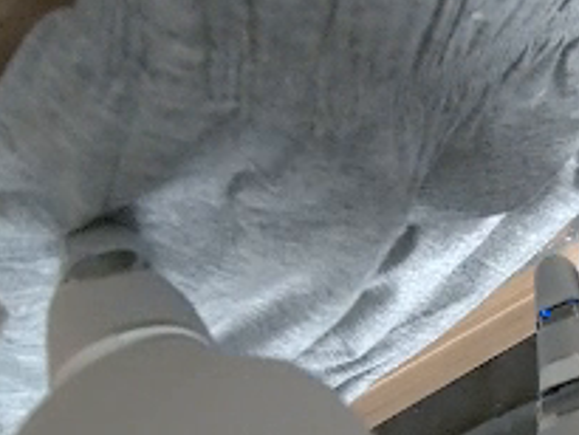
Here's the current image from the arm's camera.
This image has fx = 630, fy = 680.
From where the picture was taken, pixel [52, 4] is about 0.142 m away.
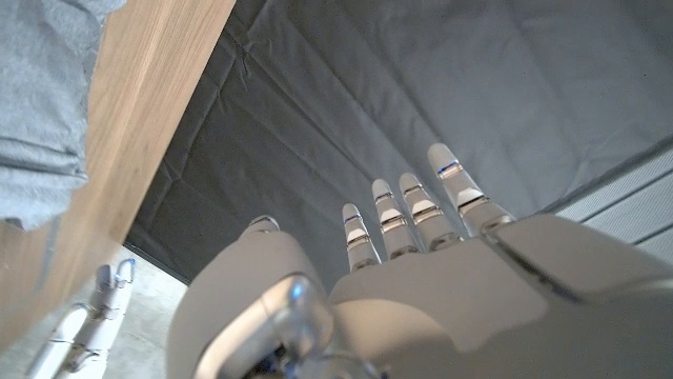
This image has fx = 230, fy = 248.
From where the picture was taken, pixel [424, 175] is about 0.583 m away.
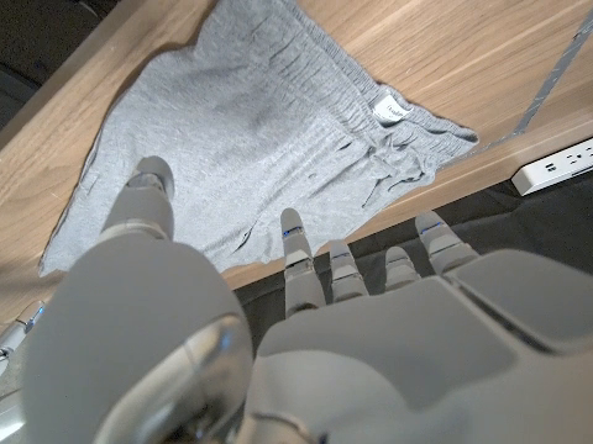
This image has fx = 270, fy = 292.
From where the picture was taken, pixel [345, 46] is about 0.232 m away.
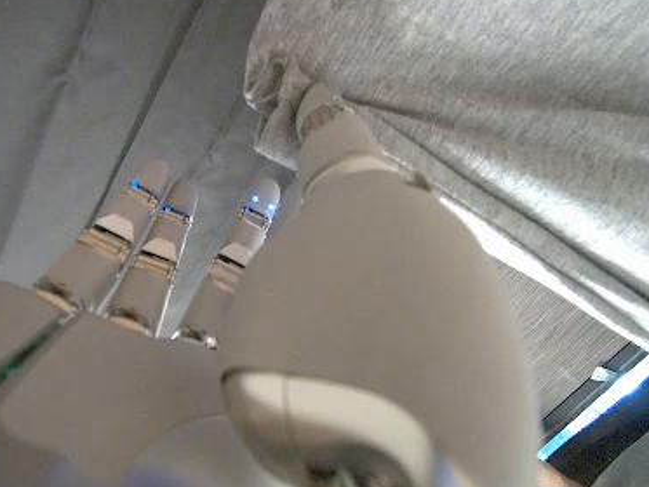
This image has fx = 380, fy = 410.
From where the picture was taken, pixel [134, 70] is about 0.369 m away.
